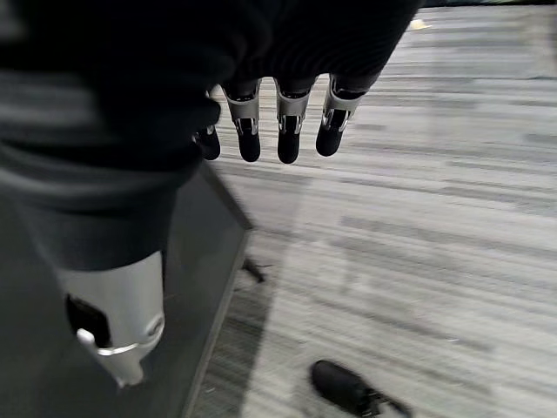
camera to the point at (439, 332) longer than camera to the point at (304, 269)?
No

how far away is the point at (351, 154) from the camera in this shot
About 0.788 m from the camera.

Can you estimate how far the point at (153, 262) is from the point at (493, 272)?
Around 0.716 m, point to point.

Depth check: which is nearer the camera, the point at (153, 262) or the point at (283, 321)?
I'd say the point at (153, 262).

